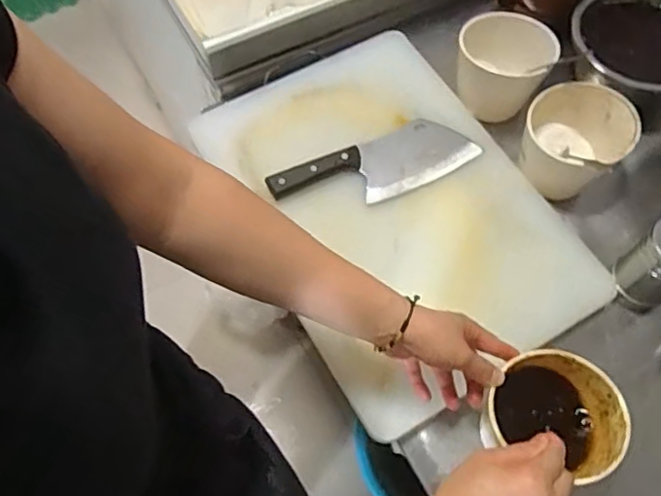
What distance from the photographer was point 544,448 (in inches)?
17.99

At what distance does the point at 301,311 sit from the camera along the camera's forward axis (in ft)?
1.58

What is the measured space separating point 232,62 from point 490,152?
0.33 m

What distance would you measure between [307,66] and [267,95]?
0.07m

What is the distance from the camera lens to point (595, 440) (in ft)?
1.77

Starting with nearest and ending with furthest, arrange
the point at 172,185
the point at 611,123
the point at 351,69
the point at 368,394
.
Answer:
the point at 172,185 < the point at 368,394 < the point at 611,123 < the point at 351,69

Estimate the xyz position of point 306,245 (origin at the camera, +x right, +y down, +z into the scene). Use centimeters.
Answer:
(-1.9, -0.2, 47.0)

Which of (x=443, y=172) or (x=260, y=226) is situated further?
(x=443, y=172)

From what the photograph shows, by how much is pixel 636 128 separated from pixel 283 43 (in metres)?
0.43

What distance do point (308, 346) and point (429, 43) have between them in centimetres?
79.2

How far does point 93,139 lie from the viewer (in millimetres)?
387

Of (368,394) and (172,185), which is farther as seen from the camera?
(368,394)

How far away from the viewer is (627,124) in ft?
2.17

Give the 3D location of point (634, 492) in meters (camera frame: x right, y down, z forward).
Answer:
(0.334, 0.269, 0.664)

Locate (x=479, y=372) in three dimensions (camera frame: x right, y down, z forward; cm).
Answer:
(12.8, 10.6, 51.7)

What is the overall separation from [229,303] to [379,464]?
17.09 inches

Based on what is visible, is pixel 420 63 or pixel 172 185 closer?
pixel 172 185

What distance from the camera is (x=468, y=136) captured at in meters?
0.73

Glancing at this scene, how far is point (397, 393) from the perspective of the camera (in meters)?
0.58

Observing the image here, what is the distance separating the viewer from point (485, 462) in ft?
1.46

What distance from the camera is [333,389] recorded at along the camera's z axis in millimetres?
1287

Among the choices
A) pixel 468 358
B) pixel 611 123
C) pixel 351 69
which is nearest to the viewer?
pixel 468 358

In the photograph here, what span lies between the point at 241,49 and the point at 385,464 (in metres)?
0.72
